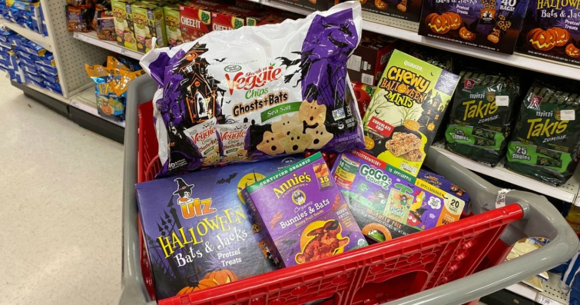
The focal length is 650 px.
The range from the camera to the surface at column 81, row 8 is 9.4 feet.
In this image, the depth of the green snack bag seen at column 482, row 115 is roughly 6.4 feet.
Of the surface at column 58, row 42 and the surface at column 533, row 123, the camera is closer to the surface at column 533, row 123.
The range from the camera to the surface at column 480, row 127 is 6.4 feet.
